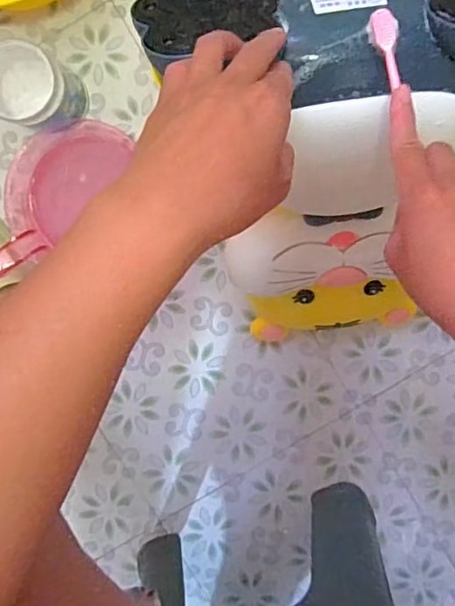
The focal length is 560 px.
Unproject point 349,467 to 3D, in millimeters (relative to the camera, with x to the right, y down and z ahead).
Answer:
(164, 213, 758)

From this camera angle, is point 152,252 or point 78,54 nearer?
point 152,252

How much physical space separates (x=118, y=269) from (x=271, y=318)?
0.496 m

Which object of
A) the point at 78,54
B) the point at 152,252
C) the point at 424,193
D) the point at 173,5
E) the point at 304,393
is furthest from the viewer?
the point at 304,393

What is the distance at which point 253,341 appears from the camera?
0.727 metres

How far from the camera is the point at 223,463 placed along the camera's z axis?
2.505 ft

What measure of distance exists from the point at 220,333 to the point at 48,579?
1.283 feet

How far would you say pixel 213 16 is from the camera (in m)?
0.362

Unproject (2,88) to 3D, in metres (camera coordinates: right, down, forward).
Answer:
(-0.236, -0.228, 0.576)

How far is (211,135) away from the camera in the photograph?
0.821 feet

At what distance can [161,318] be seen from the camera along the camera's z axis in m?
0.726

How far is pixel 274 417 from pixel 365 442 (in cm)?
12.6

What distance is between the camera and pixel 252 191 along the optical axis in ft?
0.832

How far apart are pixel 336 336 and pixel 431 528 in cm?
29.2

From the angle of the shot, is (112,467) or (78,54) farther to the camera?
(112,467)

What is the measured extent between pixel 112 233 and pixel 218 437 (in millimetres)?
563

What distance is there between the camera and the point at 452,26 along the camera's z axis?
33.4cm

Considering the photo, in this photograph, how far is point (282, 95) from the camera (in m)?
0.265

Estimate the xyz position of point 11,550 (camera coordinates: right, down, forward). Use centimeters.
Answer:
(-8.1, 9.2, 22.9)

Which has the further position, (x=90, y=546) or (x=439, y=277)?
(x=90, y=546)

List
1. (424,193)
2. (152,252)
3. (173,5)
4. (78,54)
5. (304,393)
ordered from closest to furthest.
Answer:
(152,252) → (424,193) → (173,5) → (78,54) → (304,393)

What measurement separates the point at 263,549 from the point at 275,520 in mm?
43

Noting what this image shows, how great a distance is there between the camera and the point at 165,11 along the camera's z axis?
370mm
